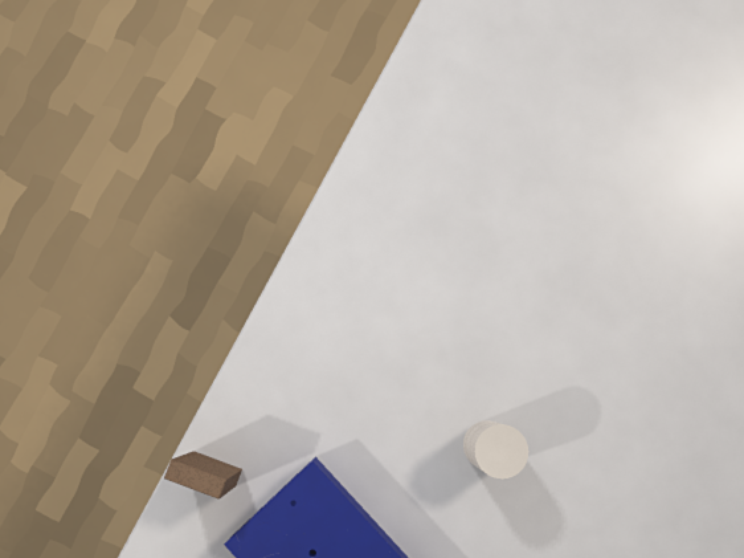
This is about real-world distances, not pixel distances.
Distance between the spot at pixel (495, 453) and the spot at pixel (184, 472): 21 cm
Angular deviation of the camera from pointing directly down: 9°
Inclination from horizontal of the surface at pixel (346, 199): 0°
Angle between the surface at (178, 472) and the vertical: 90°
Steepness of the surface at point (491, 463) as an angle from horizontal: 0°
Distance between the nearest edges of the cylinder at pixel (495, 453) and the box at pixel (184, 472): 17 cm
